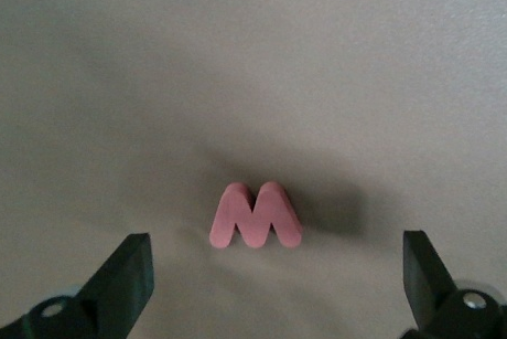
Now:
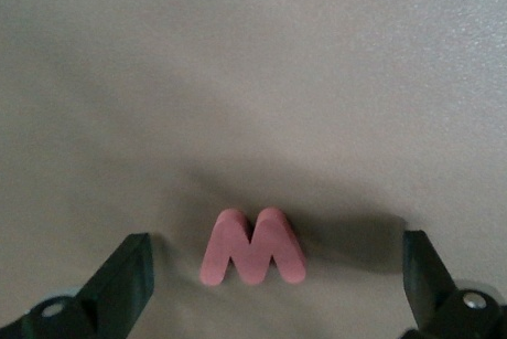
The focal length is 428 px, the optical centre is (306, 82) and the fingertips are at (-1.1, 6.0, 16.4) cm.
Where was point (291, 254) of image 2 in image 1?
[288, 223]
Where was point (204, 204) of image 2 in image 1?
[213, 177]
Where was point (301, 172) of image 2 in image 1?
[298, 151]
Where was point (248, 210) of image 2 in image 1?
[251, 183]
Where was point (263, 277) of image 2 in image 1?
[264, 242]
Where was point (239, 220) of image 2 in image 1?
[243, 192]
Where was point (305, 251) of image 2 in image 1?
[301, 219]
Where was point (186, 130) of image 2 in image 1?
[197, 114]
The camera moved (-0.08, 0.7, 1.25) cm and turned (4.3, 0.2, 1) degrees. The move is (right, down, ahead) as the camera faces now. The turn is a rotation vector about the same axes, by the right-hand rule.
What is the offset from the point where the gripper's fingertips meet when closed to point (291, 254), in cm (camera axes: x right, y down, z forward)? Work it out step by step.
In image 1: (288, 223)
Lens distortion: small
Corrected for the turn = (288, 223) rotated by (-4.3, -0.2, -1) degrees = (289, 260)
Parallax in y = 260 − 254 = 6 px, too small to triangulate
Estimated depth ≈ 14.4 cm
Right of the camera = (x − centre x) × depth / focal length = (291 − 306) × 14.4 / 428 = -0.5 cm
Down from the camera = (y − centre y) × depth / focal length = (254 − 82) × 14.4 / 428 = 5.8 cm
Offset = (right, down, depth) − fingertips = (-0.5, 5.8, 14.4) − (-1.1, 6.0, 16.4) = (0.6, -0.2, -2.0) cm
Between the fingers? yes
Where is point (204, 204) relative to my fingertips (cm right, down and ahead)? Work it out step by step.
In image 1: (213, 177)
Lens distortion: small
Corrected for the turn = (213, 177) rotated by (-4.3, -0.2, -1) degrees = (212, 213)
Parallax in y = 213 − 204 = 9 px, too small to triangulate
Estimated depth ≈ 15.0 cm
Right of the camera = (x − centre x) × depth / focal length = (204 − 306) × 15.0 / 428 = -3.6 cm
Down from the camera = (y − centre y) × depth / focal length = (204 − 82) × 15.0 / 428 = 4.3 cm
Offset = (right, down, depth) − fingertips = (-3.6, 4.3, 15.0) − (-1.1, 6.0, 16.4) = (-2.5, -1.7, -1.4) cm
Between the fingers? no
